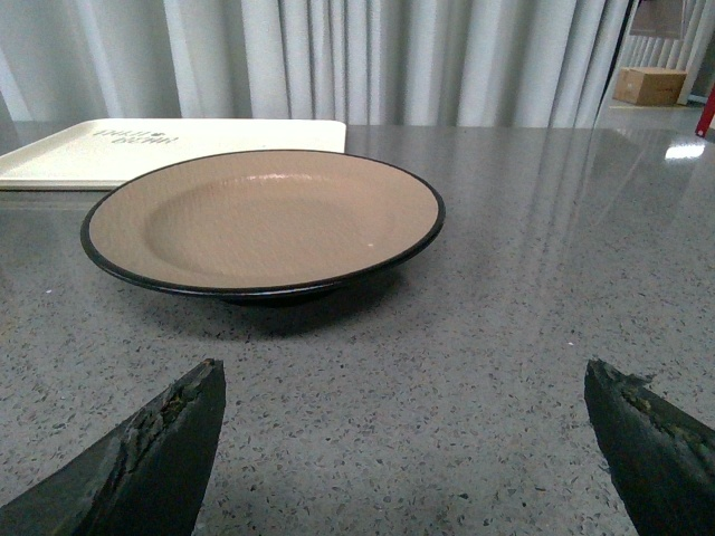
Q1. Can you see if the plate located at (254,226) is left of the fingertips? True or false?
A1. True

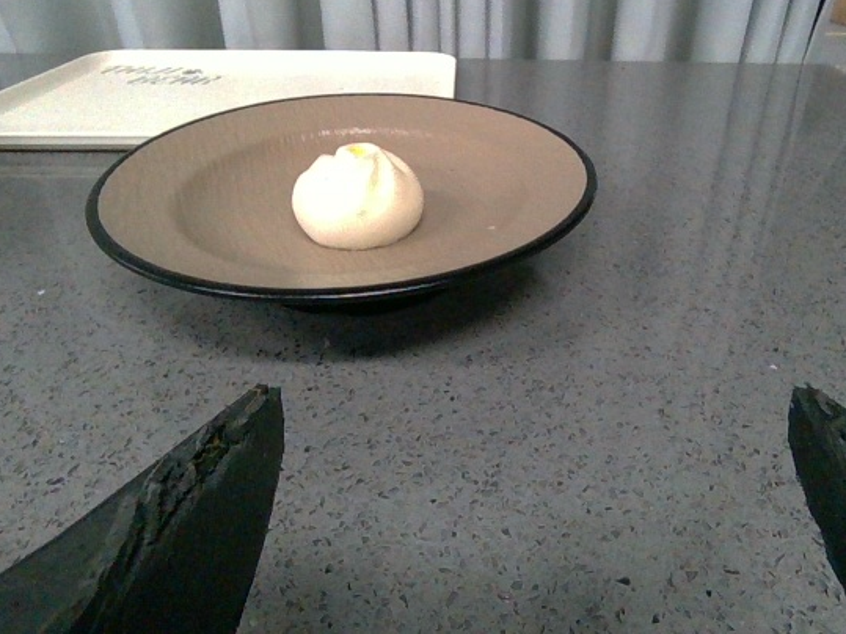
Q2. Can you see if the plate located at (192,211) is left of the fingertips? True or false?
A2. True

